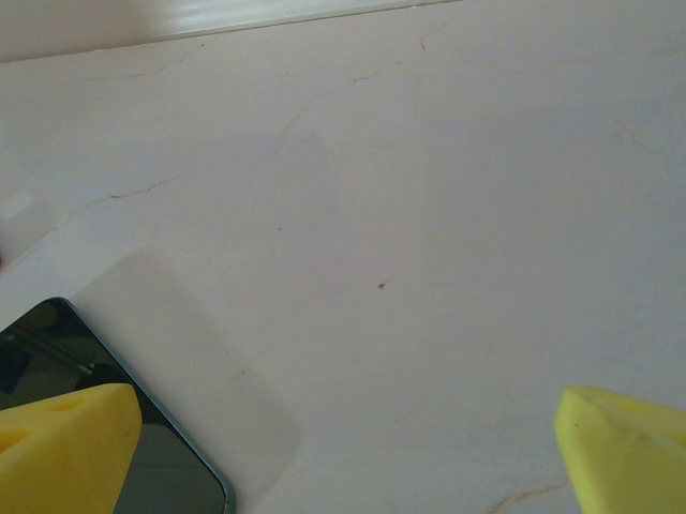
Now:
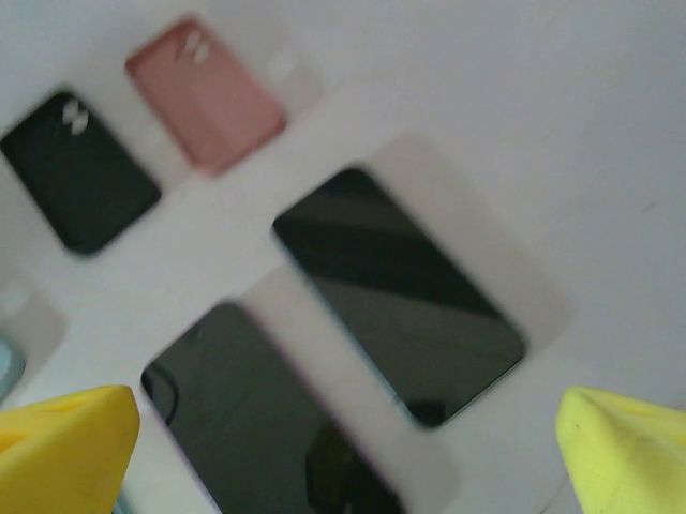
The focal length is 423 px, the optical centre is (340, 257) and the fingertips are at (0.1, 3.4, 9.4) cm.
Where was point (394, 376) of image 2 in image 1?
out of view
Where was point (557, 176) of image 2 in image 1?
[289, 267]
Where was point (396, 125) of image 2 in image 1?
[123, 244]
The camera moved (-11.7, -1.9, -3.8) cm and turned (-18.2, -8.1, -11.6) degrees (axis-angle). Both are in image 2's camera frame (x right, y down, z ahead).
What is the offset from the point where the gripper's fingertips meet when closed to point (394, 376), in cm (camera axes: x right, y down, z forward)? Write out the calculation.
In image 1: out of view, so can't triangulate
Depth ≈ 21.0 cm
Right of the camera = (x − centre x) × depth / focal length = (394 − 340) × 21.0 / 423 = 2.7 cm
Down from the camera = (y − centre y) × depth / focal length = (376 − 257) × 21.0 / 423 = 5.9 cm
From the fingertips = (right, down, depth) − fingertips = (2.7, 5.9, 21.0) − (0.1, 3.4, 9.4) = (2.6, 2.5, 11.6) cm
Between the fingers? no
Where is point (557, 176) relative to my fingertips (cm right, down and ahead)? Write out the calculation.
In image 1: (289, 267)
Lens distortion: small
Corrected for the turn = (289, 267) rotated by (18.2, 8.1, 11.6) degrees = (361, 125)
Shift in x = 361 − 557 = -196 px
Pixels from centre = 361 − 340 = 21 px
Depth = (focal length × move right − pixels from centre × move ahead) / shift = (423 × (-11.7) − 21 × (-3.8)) / (-196) = (-4949.1 − (-79.8)) / (-196) = -4869.3 / (-196) = 24.8 cm
Right of the camera ≈ 12.9 cm
Down from the camera ≈ -4.8 cm
From the fingertips = (right, down, depth) − fingertips = (12.9, -4.8, 24.8) − (0.1, 3.4, 9.4) = (12.8, -8.2, 15.4) cm
Between the fingers? no
